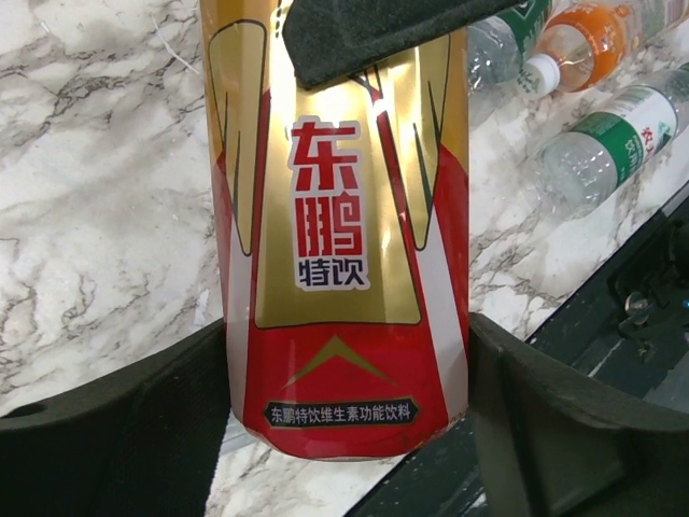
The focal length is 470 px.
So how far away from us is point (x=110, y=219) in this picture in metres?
0.274 m.
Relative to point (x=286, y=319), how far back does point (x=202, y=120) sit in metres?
0.178 m.
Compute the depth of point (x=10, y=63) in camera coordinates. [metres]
0.264 m.
